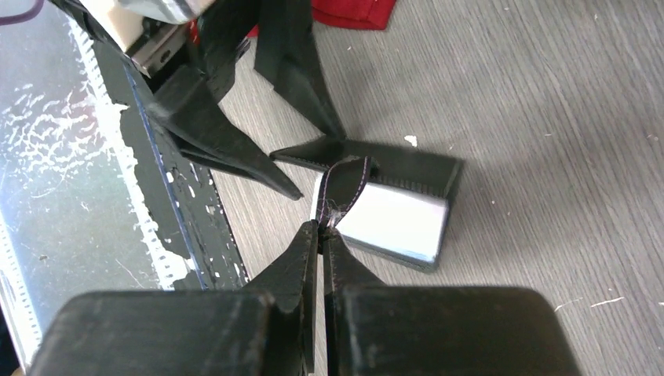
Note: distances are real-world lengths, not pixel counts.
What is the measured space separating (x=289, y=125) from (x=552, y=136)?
0.613 feet

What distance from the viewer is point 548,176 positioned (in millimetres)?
207

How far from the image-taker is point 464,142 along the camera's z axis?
8.89 inches

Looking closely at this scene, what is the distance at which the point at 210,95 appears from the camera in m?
0.14

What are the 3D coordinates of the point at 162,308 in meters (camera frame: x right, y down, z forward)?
(-0.017, 0.012, 0.033)

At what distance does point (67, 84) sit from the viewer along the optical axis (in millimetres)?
411

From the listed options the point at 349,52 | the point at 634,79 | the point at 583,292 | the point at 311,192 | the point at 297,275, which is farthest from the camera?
the point at 311,192

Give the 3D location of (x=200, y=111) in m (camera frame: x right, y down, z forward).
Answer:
(-0.056, -0.032, 0.143)

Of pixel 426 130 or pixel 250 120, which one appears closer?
pixel 426 130

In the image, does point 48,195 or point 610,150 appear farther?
point 48,195

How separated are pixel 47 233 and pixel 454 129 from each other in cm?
56.5

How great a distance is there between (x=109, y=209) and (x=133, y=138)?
0.10m

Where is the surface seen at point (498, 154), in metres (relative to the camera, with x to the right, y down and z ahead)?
(0.107, -0.022, 0.218)

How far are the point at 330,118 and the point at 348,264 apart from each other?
0.455 ft

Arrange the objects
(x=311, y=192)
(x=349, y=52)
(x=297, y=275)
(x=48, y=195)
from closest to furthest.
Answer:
(x=297, y=275) → (x=349, y=52) → (x=311, y=192) → (x=48, y=195)

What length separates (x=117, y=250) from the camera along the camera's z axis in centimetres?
40.9

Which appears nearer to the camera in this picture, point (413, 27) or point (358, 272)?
point (358, 272)

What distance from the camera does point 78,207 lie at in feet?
1.43

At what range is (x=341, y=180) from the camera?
15.3 cm

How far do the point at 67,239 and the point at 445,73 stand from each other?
51.7 centimetres

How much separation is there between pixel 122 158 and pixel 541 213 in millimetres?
410

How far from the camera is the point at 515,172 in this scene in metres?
0.21

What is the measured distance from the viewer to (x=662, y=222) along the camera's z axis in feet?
0.61
